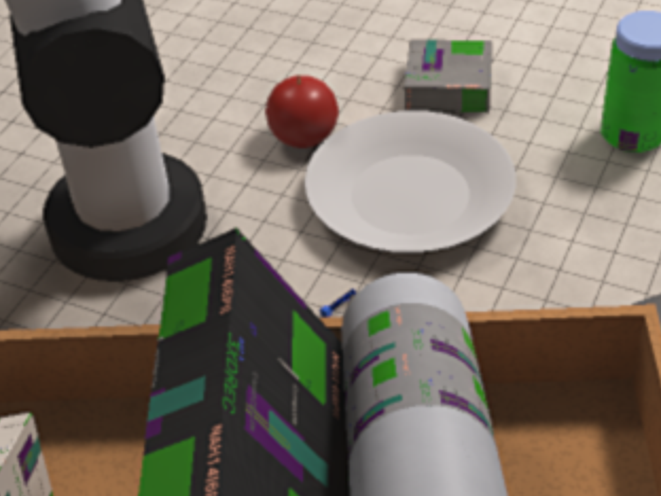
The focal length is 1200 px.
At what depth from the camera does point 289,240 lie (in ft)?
3.364

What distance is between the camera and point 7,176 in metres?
1.106

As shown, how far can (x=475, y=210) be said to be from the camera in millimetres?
1025

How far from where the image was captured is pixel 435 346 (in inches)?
29.09

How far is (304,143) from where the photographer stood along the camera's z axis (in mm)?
1084

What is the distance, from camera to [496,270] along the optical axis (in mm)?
986

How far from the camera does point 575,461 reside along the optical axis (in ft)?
2.774

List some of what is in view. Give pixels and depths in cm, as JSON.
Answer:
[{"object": "jar", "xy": [640, 81], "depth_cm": 101.8}]

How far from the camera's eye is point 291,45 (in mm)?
1226
